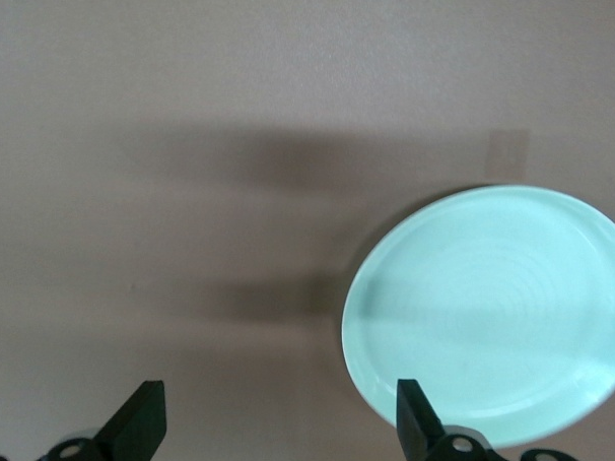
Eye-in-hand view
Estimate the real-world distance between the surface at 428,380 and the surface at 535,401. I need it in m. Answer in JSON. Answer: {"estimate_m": 0.08}
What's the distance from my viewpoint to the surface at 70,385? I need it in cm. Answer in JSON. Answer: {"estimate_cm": 29}
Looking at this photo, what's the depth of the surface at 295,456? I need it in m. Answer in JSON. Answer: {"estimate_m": 0.30}
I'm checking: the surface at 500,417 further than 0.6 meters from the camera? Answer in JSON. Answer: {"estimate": false}
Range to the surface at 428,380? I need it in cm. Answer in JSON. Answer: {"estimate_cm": 27}
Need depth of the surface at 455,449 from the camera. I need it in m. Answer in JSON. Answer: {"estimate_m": 0.10}
